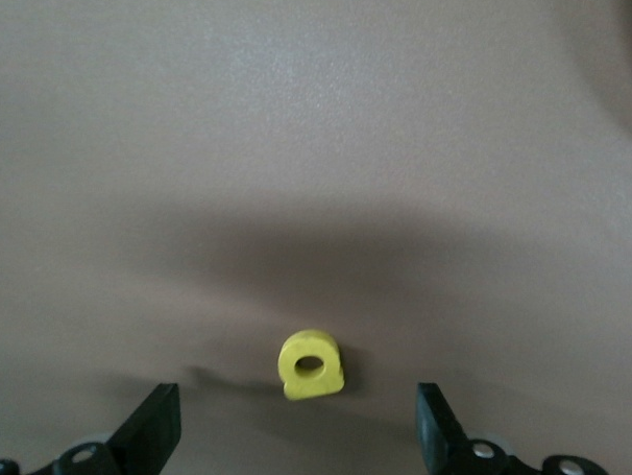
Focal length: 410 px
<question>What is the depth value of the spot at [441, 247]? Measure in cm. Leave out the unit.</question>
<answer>15.8</answer>
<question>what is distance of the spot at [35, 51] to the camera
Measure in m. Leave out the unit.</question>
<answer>0.147</answer>
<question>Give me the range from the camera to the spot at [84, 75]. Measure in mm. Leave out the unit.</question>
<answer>148</answer>
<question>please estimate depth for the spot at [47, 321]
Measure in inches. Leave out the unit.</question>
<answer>6.5</answer>
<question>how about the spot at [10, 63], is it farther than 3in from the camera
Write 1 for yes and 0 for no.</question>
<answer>1</answer>
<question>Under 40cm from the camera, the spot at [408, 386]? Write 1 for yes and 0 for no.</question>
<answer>1</answer>
